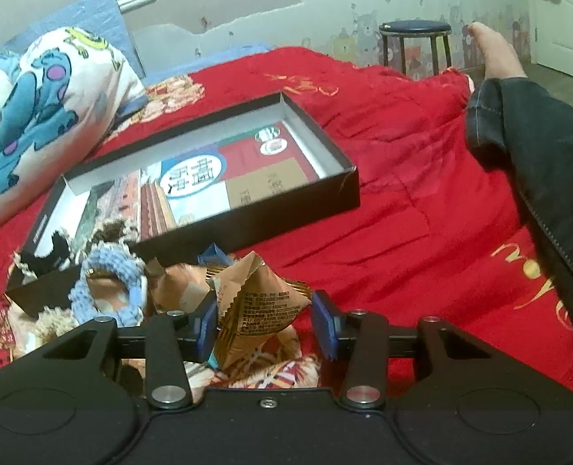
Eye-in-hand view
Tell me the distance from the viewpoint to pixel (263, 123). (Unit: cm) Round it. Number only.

40

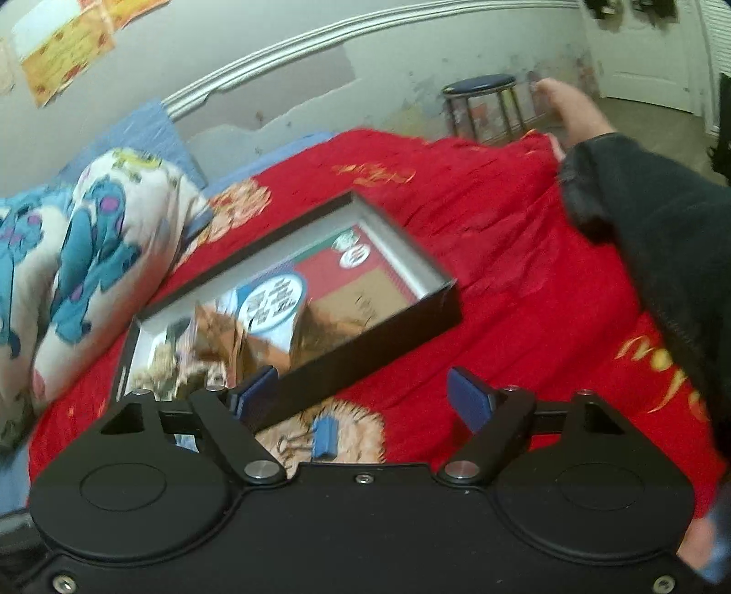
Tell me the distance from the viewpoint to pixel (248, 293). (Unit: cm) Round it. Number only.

36

